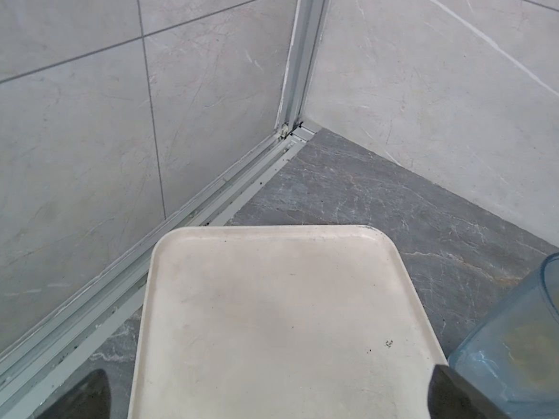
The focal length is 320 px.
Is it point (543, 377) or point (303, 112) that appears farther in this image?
point (303, 112)

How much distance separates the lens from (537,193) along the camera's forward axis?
44.3 centimetres

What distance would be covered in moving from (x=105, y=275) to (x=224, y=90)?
24.9 cm

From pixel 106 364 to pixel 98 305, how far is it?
2.93 inches

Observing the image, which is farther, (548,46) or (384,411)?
(548,46)

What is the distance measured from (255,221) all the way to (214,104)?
145 millimetres

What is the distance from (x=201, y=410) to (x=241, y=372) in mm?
41

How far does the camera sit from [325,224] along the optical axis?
401 mm

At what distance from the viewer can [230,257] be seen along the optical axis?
346mm

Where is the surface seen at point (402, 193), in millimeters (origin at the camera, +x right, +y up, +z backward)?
(175, 22, -461)

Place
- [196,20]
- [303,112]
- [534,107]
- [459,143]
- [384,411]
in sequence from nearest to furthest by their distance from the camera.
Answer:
1. [384,411]
2. [196,20]
3. [534,107]
4. [459,143]
5. [303,112]

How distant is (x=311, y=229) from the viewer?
1.260 feet

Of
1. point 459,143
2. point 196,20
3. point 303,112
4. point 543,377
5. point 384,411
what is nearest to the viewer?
point 543,377

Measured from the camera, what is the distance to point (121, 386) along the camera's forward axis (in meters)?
0.251

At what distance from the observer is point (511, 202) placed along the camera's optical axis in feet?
1.532

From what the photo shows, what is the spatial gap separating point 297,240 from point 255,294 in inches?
3.34

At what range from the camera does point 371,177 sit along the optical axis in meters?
0.473

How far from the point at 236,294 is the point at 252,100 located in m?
0.275

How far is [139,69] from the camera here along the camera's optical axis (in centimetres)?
27.6

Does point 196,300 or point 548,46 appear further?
point 548,46

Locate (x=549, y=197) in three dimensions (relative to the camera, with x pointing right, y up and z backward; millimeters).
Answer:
(361, 15, -438)

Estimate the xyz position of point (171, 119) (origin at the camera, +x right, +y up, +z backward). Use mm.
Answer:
(-117, 91, -341)

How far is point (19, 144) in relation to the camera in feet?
0.723
